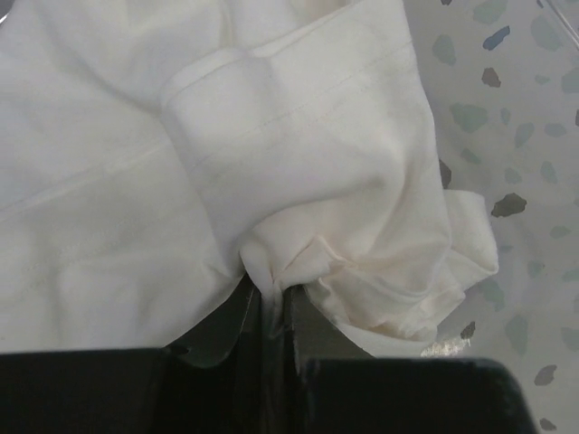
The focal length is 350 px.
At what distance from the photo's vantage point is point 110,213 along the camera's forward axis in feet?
0.439

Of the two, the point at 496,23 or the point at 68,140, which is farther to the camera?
the point at 496,23

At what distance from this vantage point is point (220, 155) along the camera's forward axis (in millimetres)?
122

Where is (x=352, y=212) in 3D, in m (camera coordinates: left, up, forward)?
(-0.020, 0.003, 0.124)

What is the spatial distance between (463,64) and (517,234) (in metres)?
0.090

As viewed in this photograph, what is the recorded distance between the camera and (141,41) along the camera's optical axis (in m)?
0.134

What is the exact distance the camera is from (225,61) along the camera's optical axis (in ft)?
0.443

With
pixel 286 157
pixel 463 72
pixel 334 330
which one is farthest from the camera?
pixel 463 72

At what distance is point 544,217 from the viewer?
17.8 cm

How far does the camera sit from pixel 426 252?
134mm

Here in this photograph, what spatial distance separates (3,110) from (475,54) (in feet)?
0.687

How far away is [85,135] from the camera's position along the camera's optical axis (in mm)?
134

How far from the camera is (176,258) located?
0.432 feet

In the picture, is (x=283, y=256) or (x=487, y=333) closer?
(x=283, y=256)

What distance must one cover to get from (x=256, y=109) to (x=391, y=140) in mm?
49

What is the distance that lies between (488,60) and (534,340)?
0.144m

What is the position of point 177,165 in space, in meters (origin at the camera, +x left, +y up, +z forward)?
(0.044, 0.020, 0.132)

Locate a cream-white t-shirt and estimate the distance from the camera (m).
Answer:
(272, 154), 0.120 m
